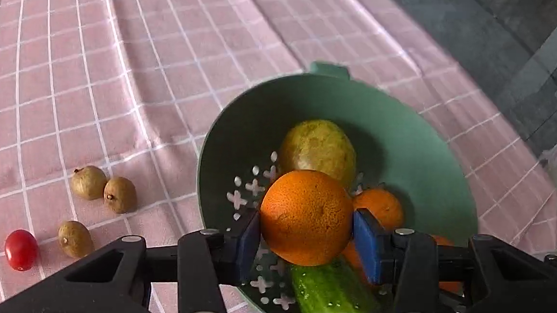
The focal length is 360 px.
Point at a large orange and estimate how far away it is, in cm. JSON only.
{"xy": [307, 209], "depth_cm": 13.7}
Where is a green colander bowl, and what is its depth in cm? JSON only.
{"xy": [400, 152], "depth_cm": 29.5}
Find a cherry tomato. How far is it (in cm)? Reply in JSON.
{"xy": [21, 247], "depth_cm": 17.2}
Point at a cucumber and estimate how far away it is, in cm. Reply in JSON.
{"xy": [331, 289], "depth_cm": 15.1}
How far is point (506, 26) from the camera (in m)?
1.867
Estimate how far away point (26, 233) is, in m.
0.183
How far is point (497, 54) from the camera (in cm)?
156.1
